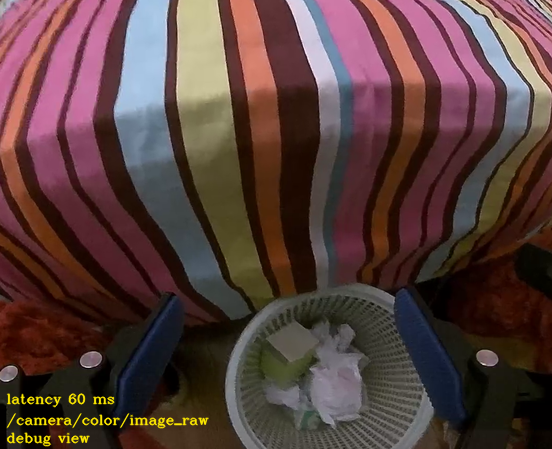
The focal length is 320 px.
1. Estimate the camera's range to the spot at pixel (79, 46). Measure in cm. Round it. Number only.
18
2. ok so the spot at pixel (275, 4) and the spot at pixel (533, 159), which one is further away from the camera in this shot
spot at pixel (533, 159)
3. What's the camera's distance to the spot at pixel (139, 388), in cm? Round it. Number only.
7
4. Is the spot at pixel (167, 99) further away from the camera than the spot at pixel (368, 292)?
No.
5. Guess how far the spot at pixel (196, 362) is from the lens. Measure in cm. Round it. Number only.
55
